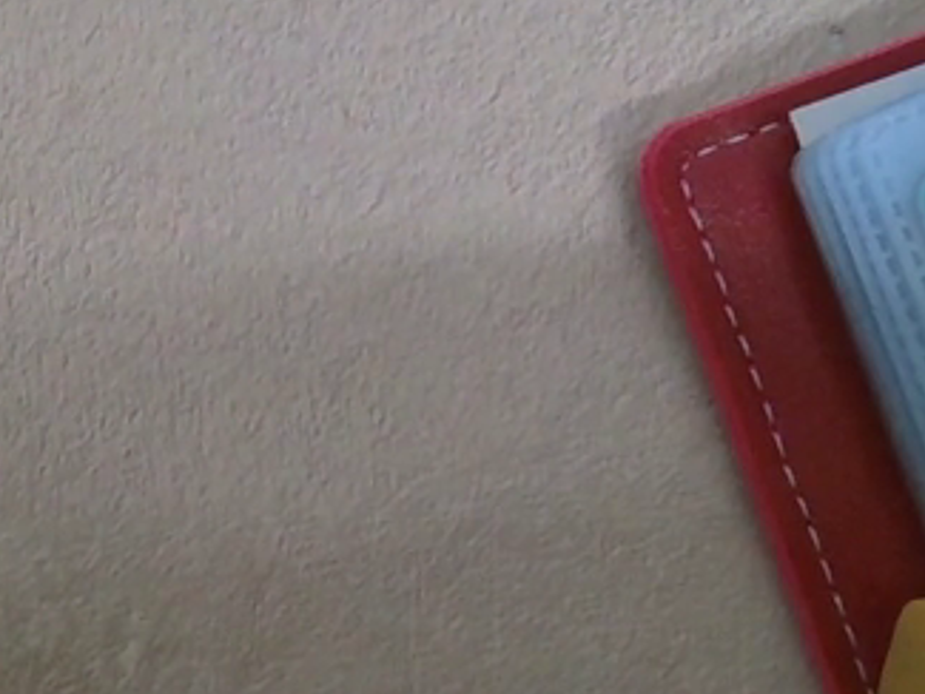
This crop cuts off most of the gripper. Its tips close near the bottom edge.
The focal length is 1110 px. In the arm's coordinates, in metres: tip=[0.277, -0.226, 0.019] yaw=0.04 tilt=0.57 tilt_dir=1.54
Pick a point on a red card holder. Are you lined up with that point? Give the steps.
Red card holder: at (772, 342)
Spot straight below the gripper: (317, 651)
Gap right in the picture ≈ 0.040 m
Gap up in the picture ≈ 0.027 m
Picture right, in the arm's axes = (cos(yaw), sin(yaw)) = (cos(0.04), sin(0.04)) = (0.999, 0.040)
Picture up, in the arm's axes = (-sin(yaw), cos(yaw)) = (-0.040, 0.999)
Move = gap right · picture right + gap up · picture up = 0.040 · (0.999, 0.040) + 0.027 · (-0.040, 0.999) = (0.039, 0.029) m
New position = tip + move = (0.277, -0.226) + (0.039, 0.029) = (0.316, -0.197) m
Length of the move = √(0.039² + 0.029²) = 0.049 m
Lined up (within 0.02 m)? 0.049 ≥ 0.02, so no
